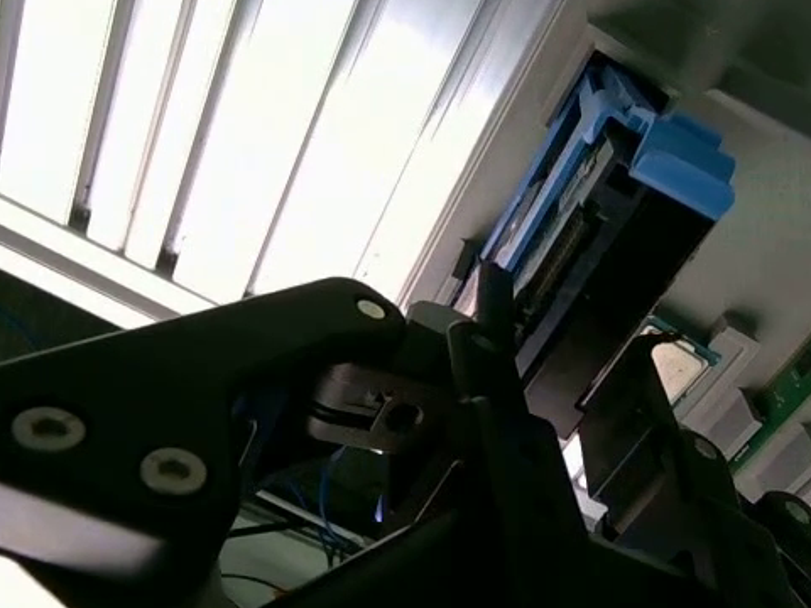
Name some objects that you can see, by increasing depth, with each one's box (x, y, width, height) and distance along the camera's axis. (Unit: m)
- gray plastic part: [674, 318, 85, 111]; 0.277 m
- gray plastic part: [691, 388, 71, 70]; 0.289 m

